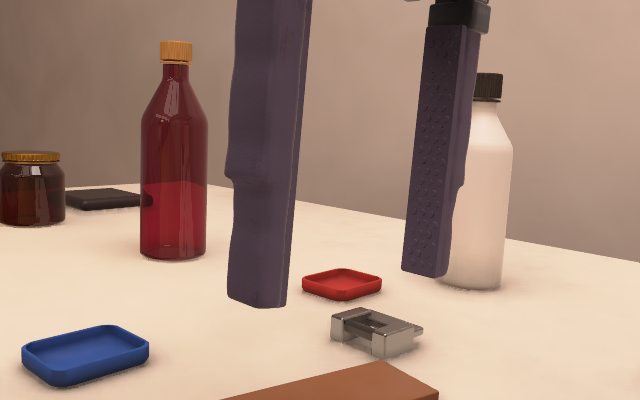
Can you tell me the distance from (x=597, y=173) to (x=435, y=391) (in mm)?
788

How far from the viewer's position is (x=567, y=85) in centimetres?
102.8

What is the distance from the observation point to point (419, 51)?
3.985 feet

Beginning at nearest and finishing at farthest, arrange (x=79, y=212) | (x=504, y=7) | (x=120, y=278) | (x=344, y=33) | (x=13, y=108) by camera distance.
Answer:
1. (x=120, y=278)
2. (x=79, y=212)
3. (x=504, y=7)
4. (x=344, y=33)
5. (x=13, y=108)

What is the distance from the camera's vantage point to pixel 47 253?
630mm

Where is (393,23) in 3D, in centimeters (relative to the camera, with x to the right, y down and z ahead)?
(15.0, -36.1, 125.1)

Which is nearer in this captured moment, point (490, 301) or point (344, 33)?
point (490, 301)

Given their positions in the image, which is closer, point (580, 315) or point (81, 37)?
point (580, 315)

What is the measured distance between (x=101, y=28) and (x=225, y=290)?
5.700 ft

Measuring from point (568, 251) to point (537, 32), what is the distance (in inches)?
18.11

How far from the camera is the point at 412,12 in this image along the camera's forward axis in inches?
47.99

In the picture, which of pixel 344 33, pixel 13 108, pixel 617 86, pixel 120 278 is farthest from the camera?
pixel 13 108

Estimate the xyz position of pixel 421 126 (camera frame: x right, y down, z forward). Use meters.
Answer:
(0.041, -0.030, 0.247)

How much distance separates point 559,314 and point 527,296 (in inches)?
1.97

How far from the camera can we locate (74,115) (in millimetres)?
2181

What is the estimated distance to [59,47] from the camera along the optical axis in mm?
2220

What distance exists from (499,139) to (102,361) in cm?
38.2

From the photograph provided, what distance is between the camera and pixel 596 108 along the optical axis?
39.36 inches

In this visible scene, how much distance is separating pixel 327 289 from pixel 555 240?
26.60 inches

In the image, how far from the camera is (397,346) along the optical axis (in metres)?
0.403

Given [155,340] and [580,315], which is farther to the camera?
[580,315]

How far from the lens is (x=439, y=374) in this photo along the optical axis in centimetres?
37.9

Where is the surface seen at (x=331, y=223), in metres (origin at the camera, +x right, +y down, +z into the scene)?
(0.017, 0.034, 0.882)
